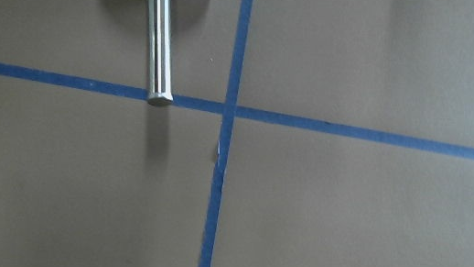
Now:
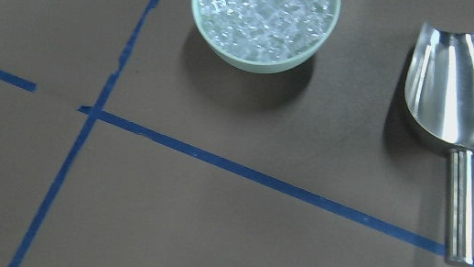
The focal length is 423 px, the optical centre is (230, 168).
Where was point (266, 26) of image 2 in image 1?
out of view
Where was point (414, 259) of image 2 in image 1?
[146, 115]
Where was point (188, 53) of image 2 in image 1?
out of view
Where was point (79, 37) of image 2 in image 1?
out of view
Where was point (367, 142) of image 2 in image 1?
[82, 2]
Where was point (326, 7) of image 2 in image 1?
out of view
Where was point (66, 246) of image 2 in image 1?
out of view
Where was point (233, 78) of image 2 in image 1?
out of view
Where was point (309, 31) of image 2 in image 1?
out of view
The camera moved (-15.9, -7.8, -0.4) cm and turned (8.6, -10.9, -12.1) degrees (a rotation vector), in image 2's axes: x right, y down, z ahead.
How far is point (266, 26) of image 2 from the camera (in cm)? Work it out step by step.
In image 1: out of view, so can't triangulate
Estimated depth ≈ 40.3 cm
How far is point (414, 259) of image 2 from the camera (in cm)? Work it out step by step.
In image 1: (146, 115)
Lens distortion: small
With the camera's turn undone = (146, 115) rotated by (-8.6, 10.9, 12.1) degrees = (233, 171)
Disparity in x = 233 − 414 = -181 px
Pixels from centre = 233 − 230 = 3 px
Depth = (focal length × move right − pixels from centre × move ahead) / disparity = (423 × (-15.9) − 3 × (-0.4)) / (-181) = (-6725.7 − (-1.2)) / (-181) = -6724.5 / (-181) = 37.2 cm
